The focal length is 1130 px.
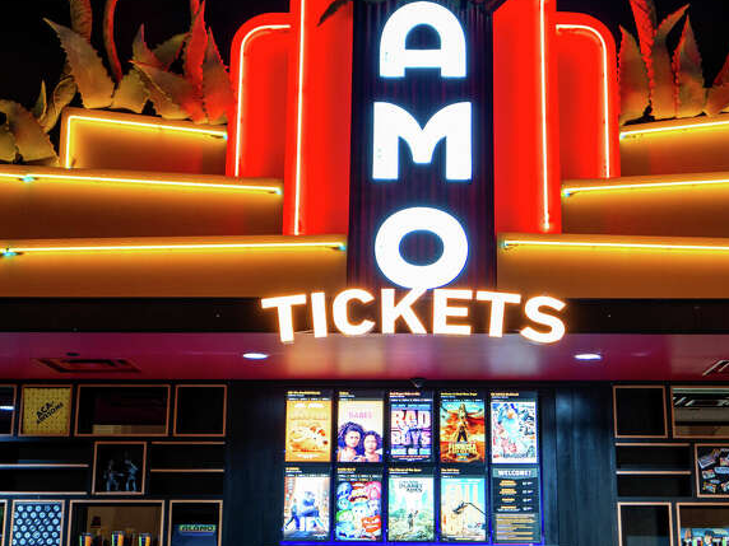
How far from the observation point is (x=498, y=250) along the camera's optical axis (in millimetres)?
8752

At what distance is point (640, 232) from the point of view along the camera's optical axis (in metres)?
9.36

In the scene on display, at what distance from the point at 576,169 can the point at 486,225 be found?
1.51 m

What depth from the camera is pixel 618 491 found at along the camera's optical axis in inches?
377

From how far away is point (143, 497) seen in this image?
9.65 meters

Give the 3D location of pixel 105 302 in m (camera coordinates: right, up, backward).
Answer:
(-1.80, -0.21, -7.95)

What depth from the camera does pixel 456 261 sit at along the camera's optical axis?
27.7ft

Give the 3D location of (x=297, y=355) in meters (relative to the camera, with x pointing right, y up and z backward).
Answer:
(-0.51, -0.64, -8.69)

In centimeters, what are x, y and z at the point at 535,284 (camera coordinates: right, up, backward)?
(134, -9, -878)

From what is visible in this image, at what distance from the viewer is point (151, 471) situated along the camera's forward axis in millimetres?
9779

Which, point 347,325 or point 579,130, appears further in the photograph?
point 579,130

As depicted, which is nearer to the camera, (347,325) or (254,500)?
(347,325)

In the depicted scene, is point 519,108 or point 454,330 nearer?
point 454,330

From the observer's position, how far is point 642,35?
1025cm

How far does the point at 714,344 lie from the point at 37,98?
246 inches

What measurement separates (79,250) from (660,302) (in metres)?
4.47

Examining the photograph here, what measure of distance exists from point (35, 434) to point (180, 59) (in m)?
3.59

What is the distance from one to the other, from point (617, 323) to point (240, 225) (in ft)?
11.1

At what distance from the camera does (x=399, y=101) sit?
903cm

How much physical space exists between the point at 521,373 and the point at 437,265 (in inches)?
58.9

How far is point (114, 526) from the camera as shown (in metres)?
9.80
